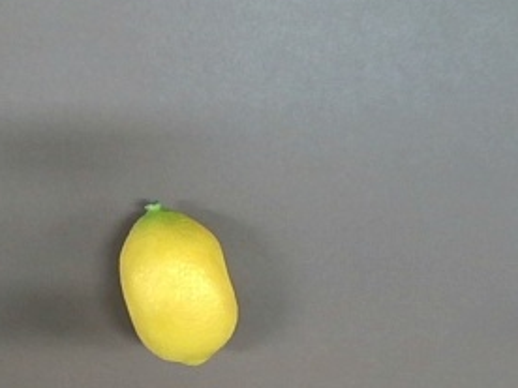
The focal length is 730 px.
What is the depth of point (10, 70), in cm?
40.5
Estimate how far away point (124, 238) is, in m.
0.431
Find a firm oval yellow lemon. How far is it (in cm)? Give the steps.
Location: (177, 285)
Endpoints: (151, 202), (200, 364)
Span in the image = sqrt((200 - 151)^2 + (364 - 202)^2) = 169 px
Actual span ≈ 9.5 cm
Distance from the camera = focal length * actual span / span in the image = 730 * 9.5 / 169 = 41.0 cm
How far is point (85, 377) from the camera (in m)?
0.455
